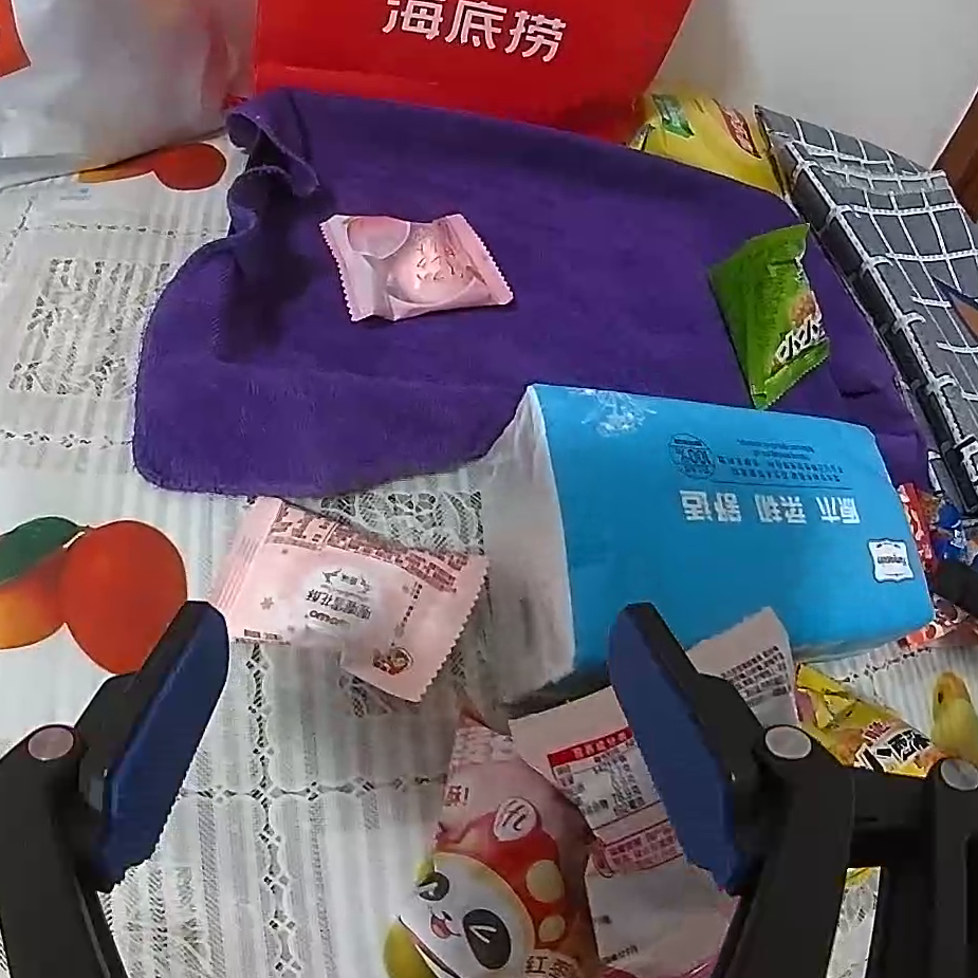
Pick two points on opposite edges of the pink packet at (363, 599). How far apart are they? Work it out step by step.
Physical span ~ 7.6 cm
Opposite edges: (230, 549), (459, 635)
Span in pixels = sqrt((459 - 230)**2 + (635 - 549)**2) = 245 px
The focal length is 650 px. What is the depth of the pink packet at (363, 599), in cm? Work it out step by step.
Depth = focal length * physical span / span in pixels = 650 * 7.6 / 245 = 20.2 cm
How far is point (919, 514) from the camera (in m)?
0.24
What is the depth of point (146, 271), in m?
0.27
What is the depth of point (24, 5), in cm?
19.8
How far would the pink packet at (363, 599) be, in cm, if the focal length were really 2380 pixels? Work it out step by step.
Depth = focal length * physical span / span in pixels = 2380 * 7.6 / 245 = 73.8 cm
